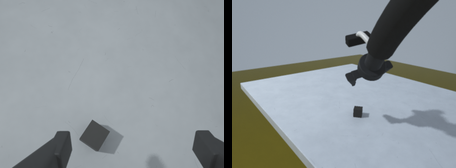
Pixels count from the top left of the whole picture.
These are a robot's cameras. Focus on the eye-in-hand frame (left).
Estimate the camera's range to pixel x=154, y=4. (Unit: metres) The camera is 0.343 metres from pixel x=154, y=4.
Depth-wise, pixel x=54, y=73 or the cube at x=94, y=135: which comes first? The cube at x=94, y=135 is closest.
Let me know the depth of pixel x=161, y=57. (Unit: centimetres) It's about 29.2 centimetres away.
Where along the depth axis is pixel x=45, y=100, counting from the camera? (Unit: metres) Its depth is about 0.224 metres.
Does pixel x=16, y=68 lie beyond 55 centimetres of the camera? no
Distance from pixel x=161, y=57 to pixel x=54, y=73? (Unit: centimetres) Looks like 18.5 centimetres.
